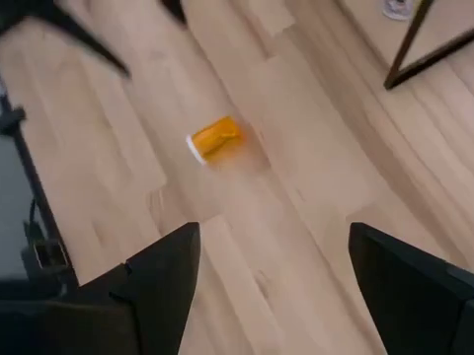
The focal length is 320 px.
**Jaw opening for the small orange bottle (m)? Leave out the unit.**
0.036

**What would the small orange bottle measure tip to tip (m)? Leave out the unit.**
0.070

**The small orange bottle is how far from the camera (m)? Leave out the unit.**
0.420

